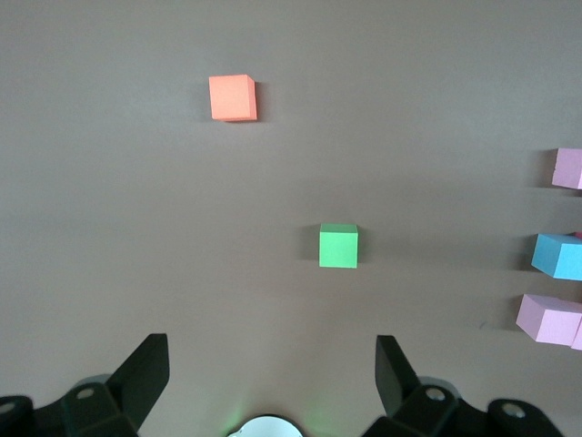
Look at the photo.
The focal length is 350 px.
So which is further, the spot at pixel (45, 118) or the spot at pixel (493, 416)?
The spot at pixel (45, 118).
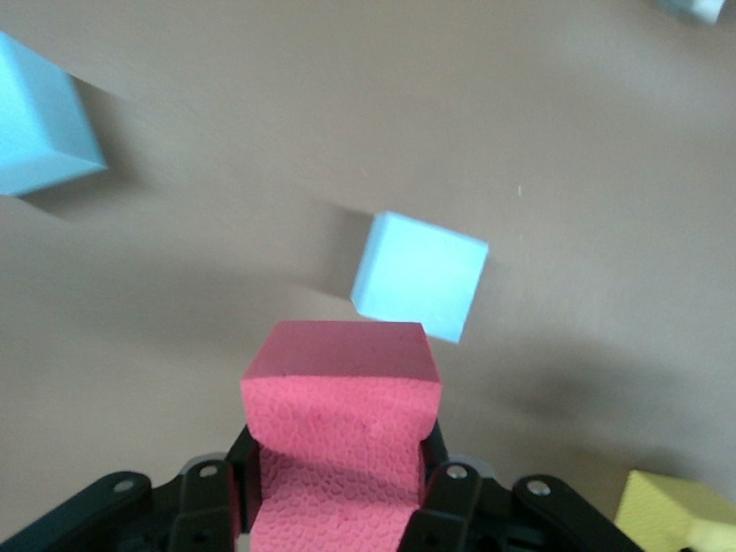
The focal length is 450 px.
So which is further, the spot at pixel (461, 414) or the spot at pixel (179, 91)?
The spot at pixel (461, 414).
